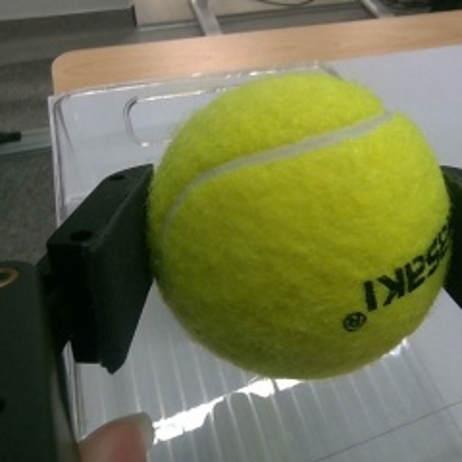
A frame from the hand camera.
teleop here, will the tennis ball located at (x=299, y=199) fit between the pads at 1.1 in open?
Answer:
no
